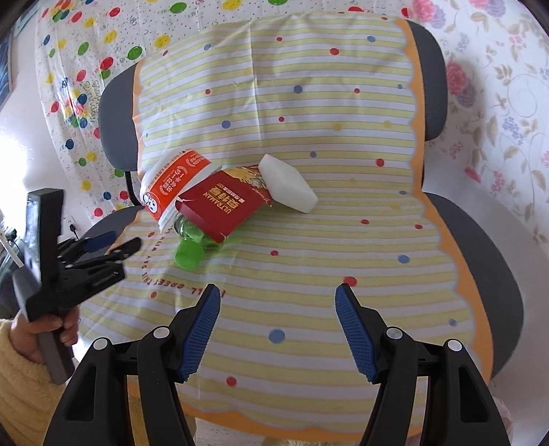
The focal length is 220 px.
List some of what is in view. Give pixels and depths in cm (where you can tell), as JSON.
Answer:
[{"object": "grey office chair", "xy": [484, 260]}, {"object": "red card box", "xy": [220, 206], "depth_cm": 25.7}, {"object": "fuzzy yellow sleeve", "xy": [16, 384]}, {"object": "white block", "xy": [288, 184], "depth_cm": 31.8}]

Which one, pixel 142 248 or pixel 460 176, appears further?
pixel 460 176

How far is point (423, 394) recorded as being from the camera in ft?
0.381

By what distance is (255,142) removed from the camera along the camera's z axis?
38.1 cm

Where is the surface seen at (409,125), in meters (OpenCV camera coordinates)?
(0.237, -0.175, 0.315)

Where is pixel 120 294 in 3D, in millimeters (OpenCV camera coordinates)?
(-219, 99, 250)

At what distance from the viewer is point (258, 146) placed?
384 millimetres

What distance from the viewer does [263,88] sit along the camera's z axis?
1.075 feet

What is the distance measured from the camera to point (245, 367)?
166 millimetres

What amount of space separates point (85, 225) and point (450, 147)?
146.2 centimetres

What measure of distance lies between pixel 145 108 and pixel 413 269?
1.827 ft

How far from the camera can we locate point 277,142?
37.8 centimetres

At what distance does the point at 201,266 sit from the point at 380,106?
380 mm

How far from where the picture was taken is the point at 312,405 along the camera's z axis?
13.6cm

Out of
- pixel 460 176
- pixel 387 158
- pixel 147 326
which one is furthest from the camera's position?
pixel 460 176

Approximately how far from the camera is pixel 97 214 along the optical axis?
0.730 meters

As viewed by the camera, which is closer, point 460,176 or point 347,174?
point 347,174

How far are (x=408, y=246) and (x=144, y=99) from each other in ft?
1.826
